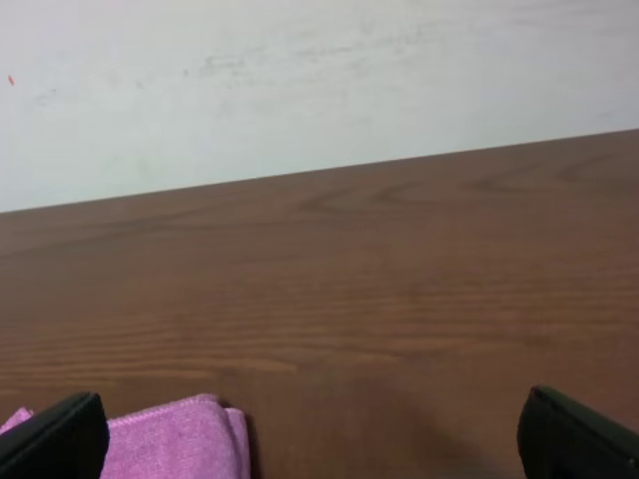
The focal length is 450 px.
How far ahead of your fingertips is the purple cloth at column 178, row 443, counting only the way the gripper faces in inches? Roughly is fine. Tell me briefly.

Roughly 4in ahead of the tips.

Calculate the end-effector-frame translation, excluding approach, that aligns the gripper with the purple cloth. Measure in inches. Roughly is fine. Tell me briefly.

3in left and 5in down in the gripper frame.

